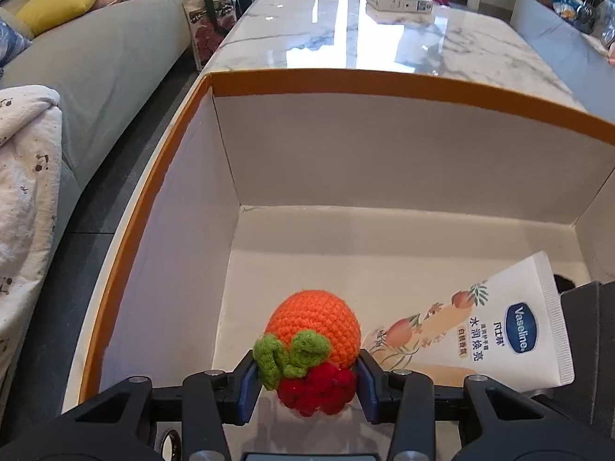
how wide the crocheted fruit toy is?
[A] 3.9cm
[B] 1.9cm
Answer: [A]
